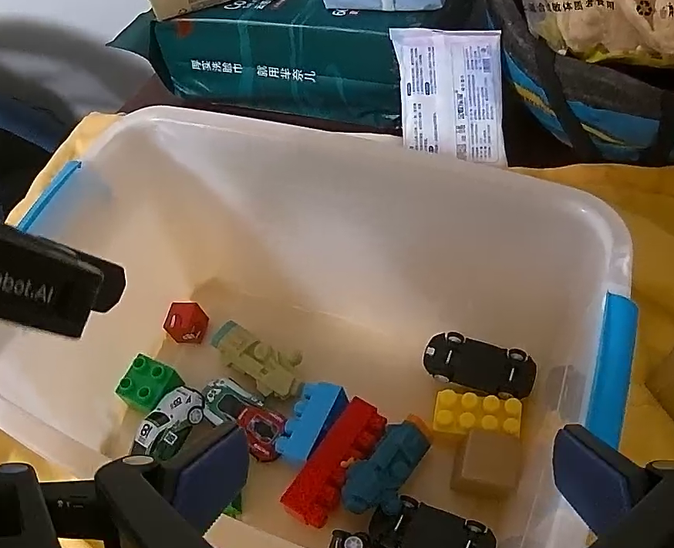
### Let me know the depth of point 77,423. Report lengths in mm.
roughly 311 mm

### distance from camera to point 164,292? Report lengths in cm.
roughly 37.3 cm

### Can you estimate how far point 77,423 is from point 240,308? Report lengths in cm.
roughly 13.4 cm

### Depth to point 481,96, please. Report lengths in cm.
roughly 40.5 cm

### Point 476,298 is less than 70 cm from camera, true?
yes

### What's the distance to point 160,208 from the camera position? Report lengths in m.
roughly 0.341 m

